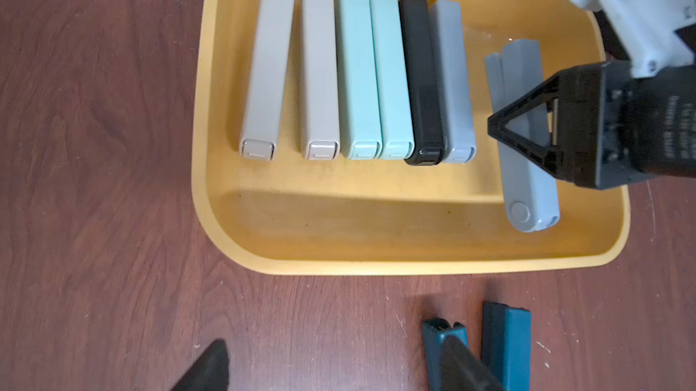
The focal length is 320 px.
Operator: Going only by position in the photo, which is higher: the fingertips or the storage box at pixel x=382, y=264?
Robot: The storage box at pixel x=382, y=264
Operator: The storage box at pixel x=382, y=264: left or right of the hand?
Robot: Right
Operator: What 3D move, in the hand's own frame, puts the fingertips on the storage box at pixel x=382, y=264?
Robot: Right 1.0 inches, down 2.2 inches, forward 3.5 inches
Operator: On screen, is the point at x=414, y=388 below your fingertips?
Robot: Yes
